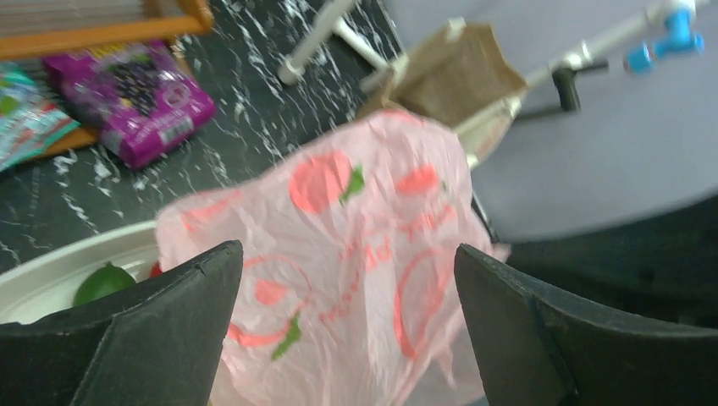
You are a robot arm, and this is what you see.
How far do I shift left or right to line up with the white tray at (38,285)? (in metres)
Left: 0.346 m.
Tell me how much farther the gripper must advance to line up with the white tray at (38,285). (in metres)
0.106 m.
